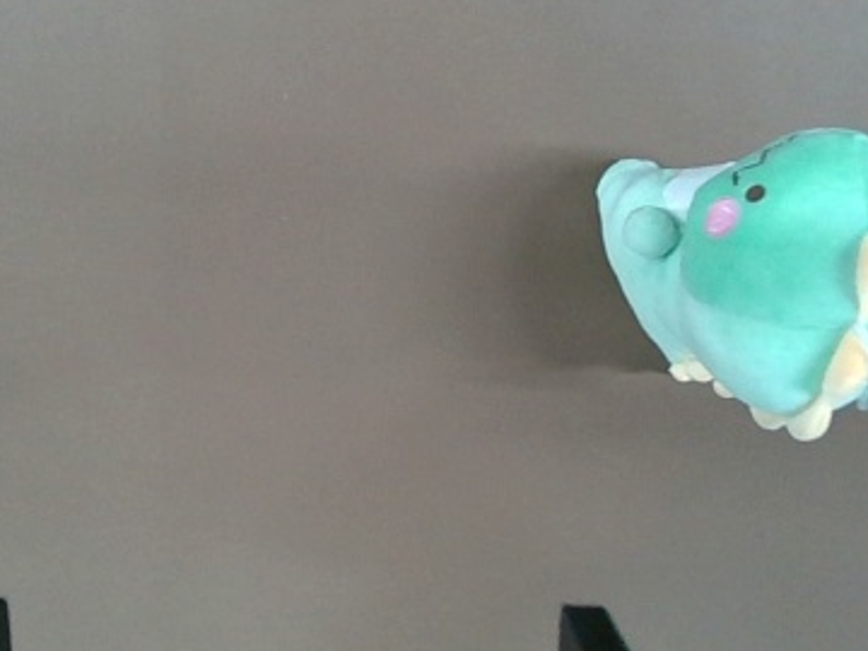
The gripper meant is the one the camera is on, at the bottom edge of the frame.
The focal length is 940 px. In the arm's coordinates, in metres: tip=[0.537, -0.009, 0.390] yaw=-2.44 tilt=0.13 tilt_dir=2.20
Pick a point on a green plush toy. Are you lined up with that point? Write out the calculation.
Green plush toy: at (779, 271)
Going straight down, the gripper lands at: (335, 225)
Offset right in the picture: about 0.184 m
Offset up in the picture: about 0.010 m, ignoring height (the point only appears below the landing spot because of the viewpoint)
Picture right, in the arm's axes = (cos(yaw), sin(yaw)) = (cos(-2.44), sin(-2.44)) = (-0.764, -0.645)
Picture up, in the arm's axes = (-sin(yaw), cos(yaw)) = (0.645, -0.764)
Move = offset right * picture right + offset up * picture up = 0.184 * (-0.764, -0.645) + 0.010 * (0.645, -0.764) = (-0.134, -0.126) m
Goal = tip + move = (0.537, -0.009) + (-0.134, -0.126) = (0.403, -0.135) m
Distance to move = sqrt((-0.134)^2 + (-0.126)^2) = 0.184 m
Lined up (within 0.02 m)? 0.184 >= 0.02, so no
